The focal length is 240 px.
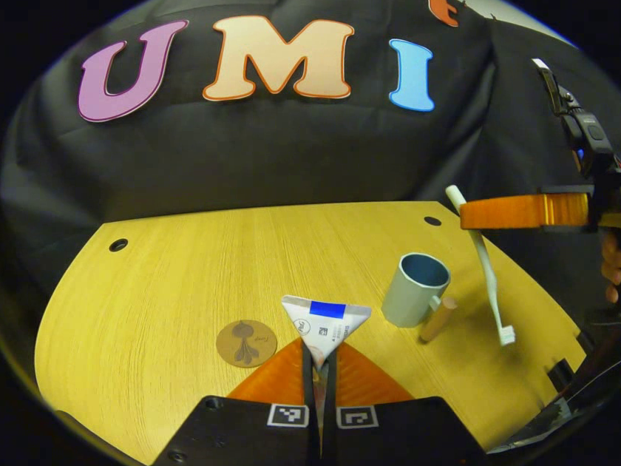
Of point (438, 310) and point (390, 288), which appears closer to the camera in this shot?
point (438, 310)

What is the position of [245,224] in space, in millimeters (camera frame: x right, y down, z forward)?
(-140, -22, 493)

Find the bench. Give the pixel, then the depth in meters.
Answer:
(168,285), 0.313 meters

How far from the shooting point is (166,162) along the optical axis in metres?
0.468

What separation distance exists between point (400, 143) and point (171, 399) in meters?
0.794

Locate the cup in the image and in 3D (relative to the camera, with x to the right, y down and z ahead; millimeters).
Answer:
(415, 290), at (112, 68, 226)

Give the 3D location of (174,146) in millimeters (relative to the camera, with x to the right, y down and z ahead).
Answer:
(-318, -231, 455)

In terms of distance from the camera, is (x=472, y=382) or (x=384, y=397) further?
(x=472, y=382)

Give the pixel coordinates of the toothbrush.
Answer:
(489,274)

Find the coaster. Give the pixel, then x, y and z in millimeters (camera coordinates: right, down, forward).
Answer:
(246,343), at (-75, 142, 237)

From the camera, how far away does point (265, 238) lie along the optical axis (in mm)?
441

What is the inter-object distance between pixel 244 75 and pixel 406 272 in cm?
55.0

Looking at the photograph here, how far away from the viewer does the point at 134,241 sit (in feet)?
1.377

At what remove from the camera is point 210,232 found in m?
0.459

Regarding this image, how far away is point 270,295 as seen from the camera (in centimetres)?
31.0

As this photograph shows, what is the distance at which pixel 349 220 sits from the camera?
1.747 feet

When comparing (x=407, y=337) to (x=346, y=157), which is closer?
(x=407, y=337)

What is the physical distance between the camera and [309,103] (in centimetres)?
50.1

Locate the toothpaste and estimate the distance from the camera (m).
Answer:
(326, 325), 0.121 m

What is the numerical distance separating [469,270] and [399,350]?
26.6 centimetres

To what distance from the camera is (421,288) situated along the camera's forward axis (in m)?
0.221

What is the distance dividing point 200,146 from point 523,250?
1075 millimetres
